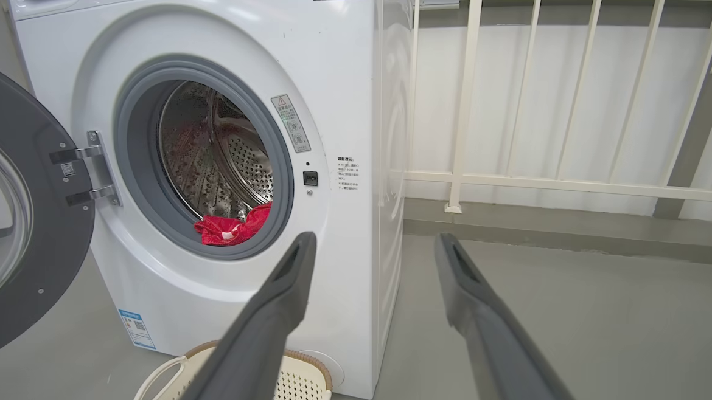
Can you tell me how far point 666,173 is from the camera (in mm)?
1069

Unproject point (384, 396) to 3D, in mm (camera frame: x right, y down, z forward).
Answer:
(60, 415, 602)

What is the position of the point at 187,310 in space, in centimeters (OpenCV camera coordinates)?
(-34.6, 22.6, 60.3)

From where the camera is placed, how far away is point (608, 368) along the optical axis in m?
0.632

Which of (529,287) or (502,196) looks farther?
(502,196)

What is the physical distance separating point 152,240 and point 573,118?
1406 millimetres

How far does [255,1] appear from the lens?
0.372 m

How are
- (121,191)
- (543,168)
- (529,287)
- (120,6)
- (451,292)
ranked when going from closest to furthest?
(451,292) < (120,6) < (121,191) < (529,287) < (543,168)

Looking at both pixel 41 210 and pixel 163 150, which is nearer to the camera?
pixel 41 210

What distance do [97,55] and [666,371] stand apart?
1284 mm

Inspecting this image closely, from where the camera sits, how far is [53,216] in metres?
0.480

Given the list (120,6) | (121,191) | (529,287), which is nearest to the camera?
(120,6)

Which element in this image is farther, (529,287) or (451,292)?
(529,287)

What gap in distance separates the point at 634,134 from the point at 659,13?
0.415 m

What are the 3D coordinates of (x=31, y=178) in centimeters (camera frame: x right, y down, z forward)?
(-49.7, -3.4, 45.1)

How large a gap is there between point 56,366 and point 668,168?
2.025 m

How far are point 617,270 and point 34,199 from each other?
5.094 ft

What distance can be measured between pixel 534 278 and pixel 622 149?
614 mm

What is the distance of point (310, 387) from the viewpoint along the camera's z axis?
1.762 feet

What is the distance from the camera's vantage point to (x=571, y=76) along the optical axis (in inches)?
45.76

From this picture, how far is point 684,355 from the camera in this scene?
64.1 cm

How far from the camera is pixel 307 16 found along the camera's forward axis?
0.363 meters

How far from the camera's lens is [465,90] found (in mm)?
1208
